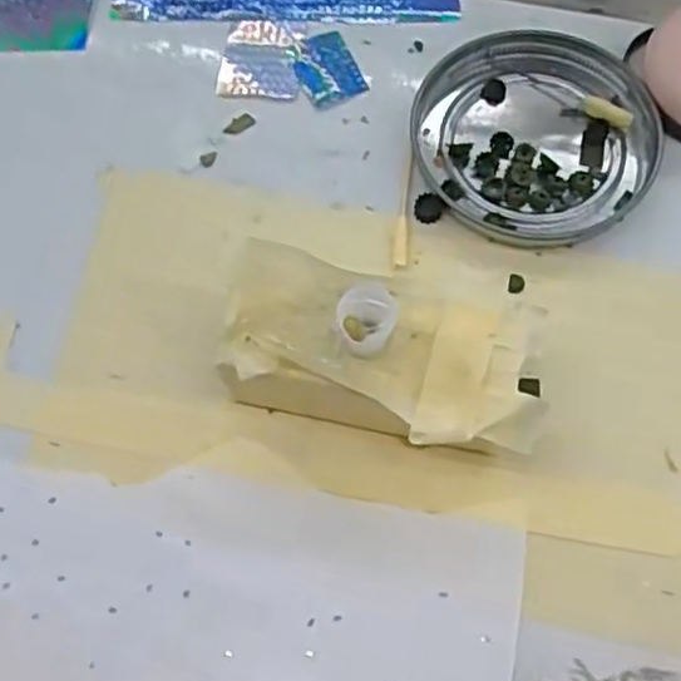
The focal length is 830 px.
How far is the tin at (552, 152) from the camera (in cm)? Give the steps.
Edge pixels: (409, 138), (664, 138)
Real size ≈ 8.4 cm
Size in pixels = 664 − 409 = 255 px
Distance from the camera = focal length × real size ÷ size in pixels = 830 × 8.4 ÷ 255 = 27.3 cm
